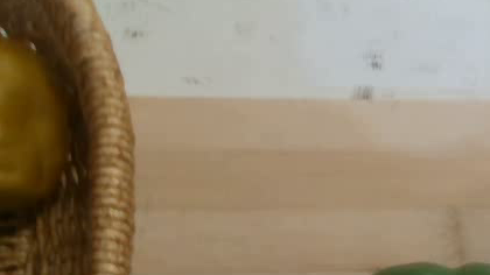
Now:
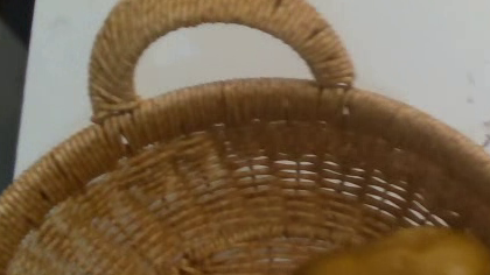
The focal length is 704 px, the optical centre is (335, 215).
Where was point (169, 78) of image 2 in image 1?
out of view
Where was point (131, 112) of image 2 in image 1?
out of view
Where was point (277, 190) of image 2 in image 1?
out of view
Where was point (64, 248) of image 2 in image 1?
out of view
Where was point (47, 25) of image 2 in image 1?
out of view
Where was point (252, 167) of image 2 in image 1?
out of view
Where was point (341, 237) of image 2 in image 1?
out of view
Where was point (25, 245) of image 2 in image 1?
out of view
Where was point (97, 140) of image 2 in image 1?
out of view
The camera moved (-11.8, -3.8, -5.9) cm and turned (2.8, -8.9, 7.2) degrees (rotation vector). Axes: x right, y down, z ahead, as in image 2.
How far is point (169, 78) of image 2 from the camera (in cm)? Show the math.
Match in image 1: out of view, so can't triangulate
Depth ≈ 41.2 cm
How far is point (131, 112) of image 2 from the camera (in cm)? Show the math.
Match in image 1: out of view, so can't triangulate
Depth ≈ 29.5 cm
